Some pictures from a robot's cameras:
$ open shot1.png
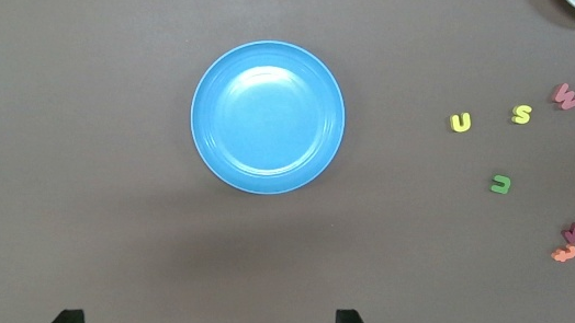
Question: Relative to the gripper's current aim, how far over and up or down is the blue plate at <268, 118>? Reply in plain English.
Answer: 4.9 centimetres right and 8.0 centimetres up, roughly.

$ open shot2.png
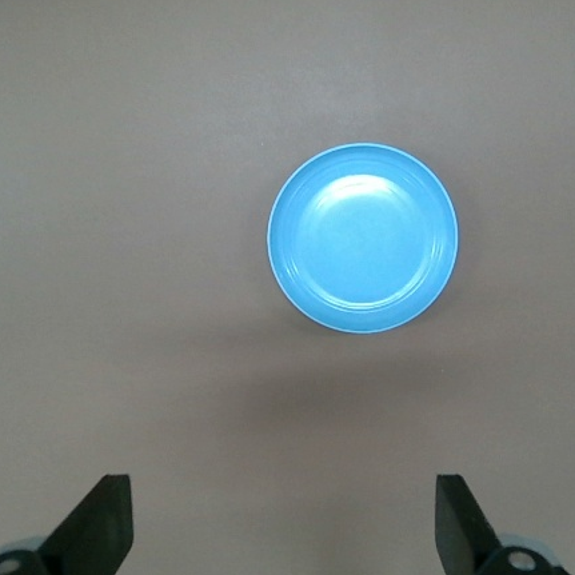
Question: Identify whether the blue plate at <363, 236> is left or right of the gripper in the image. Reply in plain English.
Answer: I'd say right.

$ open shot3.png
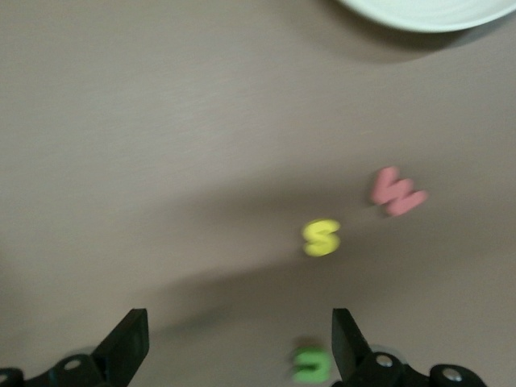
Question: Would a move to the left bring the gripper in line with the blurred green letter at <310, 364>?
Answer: No

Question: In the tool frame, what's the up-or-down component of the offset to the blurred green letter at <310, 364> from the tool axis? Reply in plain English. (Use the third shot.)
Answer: Approximately 6.9 centimetres down.

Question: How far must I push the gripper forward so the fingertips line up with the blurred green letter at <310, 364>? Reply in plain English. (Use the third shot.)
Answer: Roughly 6.3 centimetres ahead of the tips.

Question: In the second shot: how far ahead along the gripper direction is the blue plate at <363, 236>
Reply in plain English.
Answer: Looks like 39.9 centimetres.

